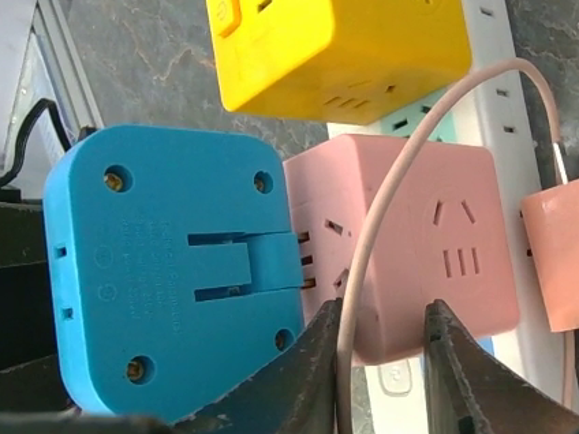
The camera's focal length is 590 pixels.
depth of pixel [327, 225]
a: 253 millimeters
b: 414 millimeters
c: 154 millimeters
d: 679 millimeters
c
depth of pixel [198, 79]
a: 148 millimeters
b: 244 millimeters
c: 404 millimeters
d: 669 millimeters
c
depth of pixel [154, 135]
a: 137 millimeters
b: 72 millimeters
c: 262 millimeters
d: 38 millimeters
a
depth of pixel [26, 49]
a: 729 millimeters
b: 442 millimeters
a
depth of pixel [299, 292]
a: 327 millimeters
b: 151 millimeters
b
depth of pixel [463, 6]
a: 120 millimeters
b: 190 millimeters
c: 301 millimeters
b
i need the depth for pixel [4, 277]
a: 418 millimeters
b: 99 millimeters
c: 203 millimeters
c
